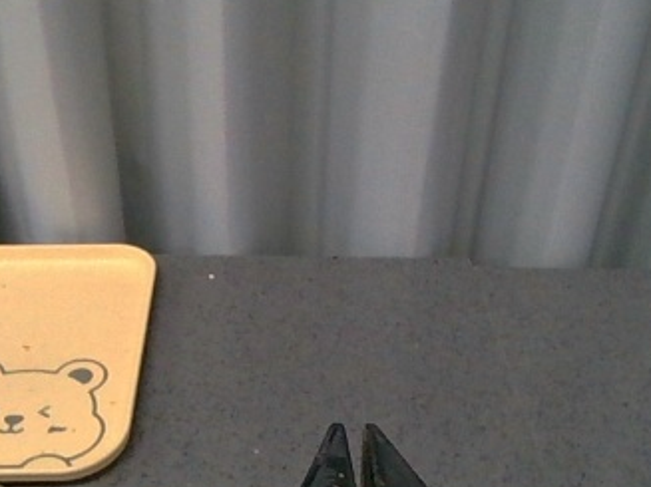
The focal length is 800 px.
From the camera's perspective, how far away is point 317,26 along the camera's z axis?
0.58 metres

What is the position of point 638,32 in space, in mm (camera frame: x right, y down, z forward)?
(211, -143, 556)

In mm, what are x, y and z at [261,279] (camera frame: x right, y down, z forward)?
(-49, 28, 606)

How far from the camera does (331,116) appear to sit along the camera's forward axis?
23.70 inches

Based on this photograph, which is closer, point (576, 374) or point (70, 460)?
point (70, 460)

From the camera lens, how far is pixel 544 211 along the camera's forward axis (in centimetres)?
62.5

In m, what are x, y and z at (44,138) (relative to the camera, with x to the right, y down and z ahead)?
(-0.204, -0.077, 0.565)

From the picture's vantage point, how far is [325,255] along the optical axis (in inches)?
25.79

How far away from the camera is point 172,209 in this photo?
636mm

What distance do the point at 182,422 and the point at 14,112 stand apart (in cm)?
26.2

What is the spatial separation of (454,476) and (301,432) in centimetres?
8.9

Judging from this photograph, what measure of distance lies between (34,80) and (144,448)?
270 millimetres

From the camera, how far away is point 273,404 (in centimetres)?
47.7

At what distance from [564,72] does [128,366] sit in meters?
0.36

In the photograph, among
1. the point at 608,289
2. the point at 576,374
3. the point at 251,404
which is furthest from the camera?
the point at 608,289

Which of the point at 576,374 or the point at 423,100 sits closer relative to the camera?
the point at 576,374

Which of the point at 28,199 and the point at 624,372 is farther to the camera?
the point at 28,199

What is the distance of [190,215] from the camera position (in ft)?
2.07

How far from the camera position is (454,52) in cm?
56.1

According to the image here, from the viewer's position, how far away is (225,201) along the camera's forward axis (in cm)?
61.1

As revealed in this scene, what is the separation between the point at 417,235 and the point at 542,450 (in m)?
0.22

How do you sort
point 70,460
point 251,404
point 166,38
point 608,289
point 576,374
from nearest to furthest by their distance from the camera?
point 70,460 → point 251,404 → point 576,374 → point 166,38 → point 608,289

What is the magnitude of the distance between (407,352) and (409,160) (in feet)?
0.49
